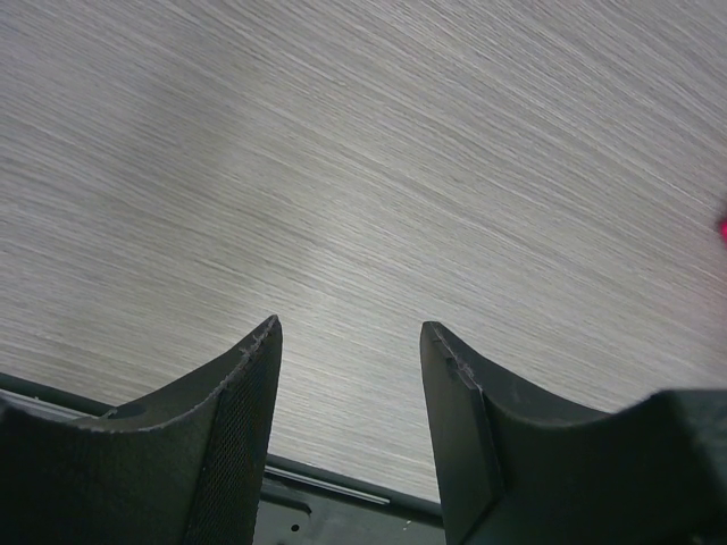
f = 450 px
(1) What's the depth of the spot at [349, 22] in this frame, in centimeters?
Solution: 30.1cm
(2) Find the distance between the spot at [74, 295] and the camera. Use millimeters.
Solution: 288mm
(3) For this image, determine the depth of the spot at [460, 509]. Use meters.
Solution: 0.095m
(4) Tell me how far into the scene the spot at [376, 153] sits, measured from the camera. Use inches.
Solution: 12.6in
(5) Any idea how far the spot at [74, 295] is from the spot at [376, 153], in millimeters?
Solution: 224mm
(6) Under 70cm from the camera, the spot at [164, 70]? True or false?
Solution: True
